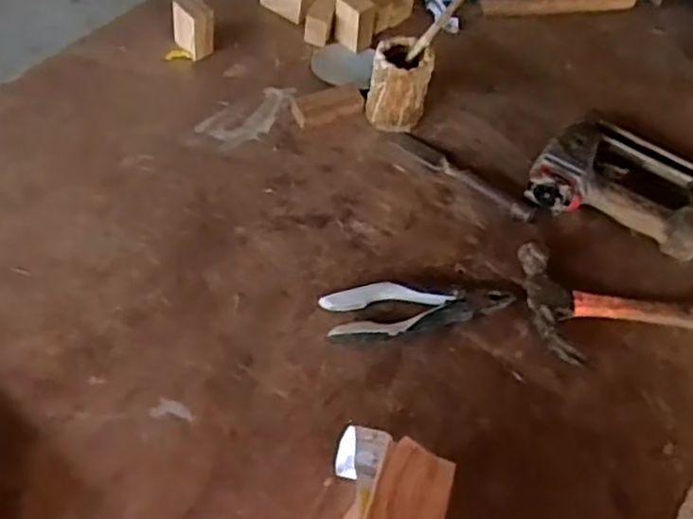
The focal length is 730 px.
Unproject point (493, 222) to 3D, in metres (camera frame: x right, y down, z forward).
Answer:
(0.161, -0.041, 0.794)

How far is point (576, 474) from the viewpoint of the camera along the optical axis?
0.65 m

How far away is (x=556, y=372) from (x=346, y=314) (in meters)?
0.21

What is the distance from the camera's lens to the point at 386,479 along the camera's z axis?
473mm

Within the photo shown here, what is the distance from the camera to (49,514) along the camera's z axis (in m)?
0.58

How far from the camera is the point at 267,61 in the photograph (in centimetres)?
88.9

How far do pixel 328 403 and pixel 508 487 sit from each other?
6.88 inches

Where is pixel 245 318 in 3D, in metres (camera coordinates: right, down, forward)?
(-0.097, 0.057, 0.699)

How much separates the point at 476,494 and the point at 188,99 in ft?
1.74

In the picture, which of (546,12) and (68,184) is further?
(546,12)

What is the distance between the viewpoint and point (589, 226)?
2.636ft

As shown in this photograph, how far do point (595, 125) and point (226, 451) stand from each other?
55.8cm

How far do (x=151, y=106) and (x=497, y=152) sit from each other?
0.41 metres

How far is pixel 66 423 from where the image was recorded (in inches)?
24.68

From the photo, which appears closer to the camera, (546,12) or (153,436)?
(153,436)

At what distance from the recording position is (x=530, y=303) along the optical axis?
72.6 centimetres

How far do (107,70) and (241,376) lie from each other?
42.0cm

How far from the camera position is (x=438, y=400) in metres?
0.69

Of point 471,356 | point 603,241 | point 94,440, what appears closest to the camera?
point 94,440

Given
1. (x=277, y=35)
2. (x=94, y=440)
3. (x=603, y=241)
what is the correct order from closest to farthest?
(x=94, y=440) → (x=603, y=241) → (x=277, y=35)

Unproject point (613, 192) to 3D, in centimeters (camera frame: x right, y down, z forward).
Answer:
(28.6, -7.1, 77.9)

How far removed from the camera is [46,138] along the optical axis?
2.543 feet

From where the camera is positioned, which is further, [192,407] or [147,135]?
[147,135]
